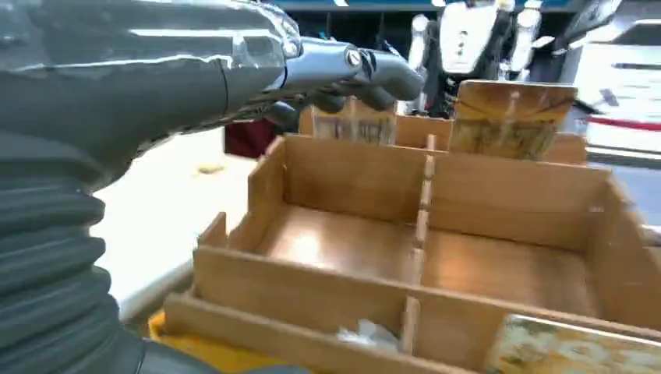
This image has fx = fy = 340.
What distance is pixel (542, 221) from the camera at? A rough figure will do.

18cm

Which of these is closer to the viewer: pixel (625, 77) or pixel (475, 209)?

pixel (475, 209)

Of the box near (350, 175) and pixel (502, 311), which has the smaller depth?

pixel (502, 311)

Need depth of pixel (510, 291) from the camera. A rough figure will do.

16cm

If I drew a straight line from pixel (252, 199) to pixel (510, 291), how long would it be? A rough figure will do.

14cm

